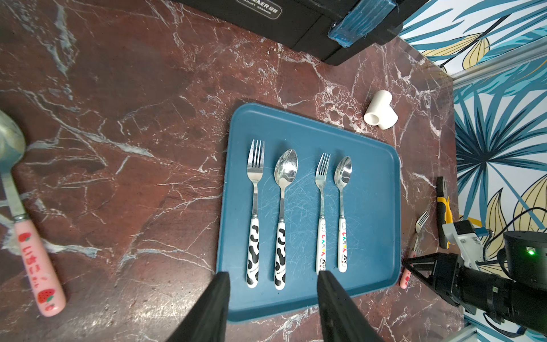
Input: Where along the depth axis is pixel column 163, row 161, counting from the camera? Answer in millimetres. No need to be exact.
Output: The range from the camera to pixel column 163, row 161 is 224 mm.
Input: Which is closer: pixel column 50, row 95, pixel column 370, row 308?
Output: In the comparison between pixel column 50, row 95 and pixel column 370, row 308, the closer to the camera is pixel column 50, row 95.
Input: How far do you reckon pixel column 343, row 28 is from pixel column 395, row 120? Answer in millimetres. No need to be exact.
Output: The Euclidean distance from pixel column 343, row 28 to pixel column 395, row 120 measures 221 mm.
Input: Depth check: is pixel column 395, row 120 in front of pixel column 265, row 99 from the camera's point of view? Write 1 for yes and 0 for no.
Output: 0
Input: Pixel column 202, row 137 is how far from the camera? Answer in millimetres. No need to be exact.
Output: Pixel column 202, row 137 appears at a camera distance of 246 mm.
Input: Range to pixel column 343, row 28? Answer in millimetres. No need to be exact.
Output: The distance between the lens and pixel column 343, row 28 is 255 mm.
